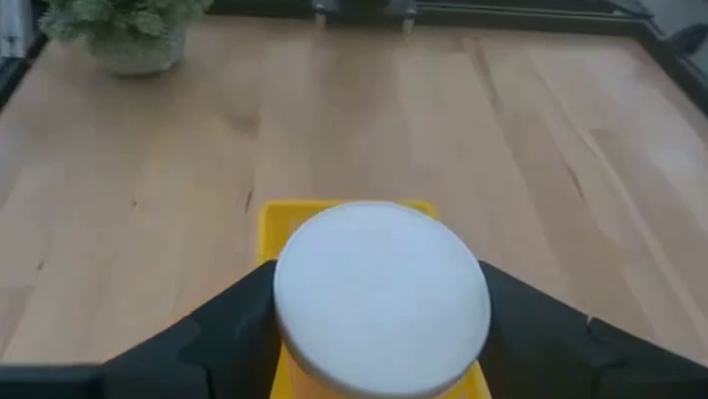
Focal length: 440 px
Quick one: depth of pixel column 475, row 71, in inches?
Approximately 19.4 inches
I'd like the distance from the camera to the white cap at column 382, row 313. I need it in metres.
Approximately 0.078 metres
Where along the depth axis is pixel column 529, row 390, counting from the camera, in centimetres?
Approximately 7.5 centimetres
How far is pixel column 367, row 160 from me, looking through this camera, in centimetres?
Approximately 38.1 centimetres
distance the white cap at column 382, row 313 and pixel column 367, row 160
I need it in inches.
Approximately 12.1 inches
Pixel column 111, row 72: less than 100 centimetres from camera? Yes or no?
Yes
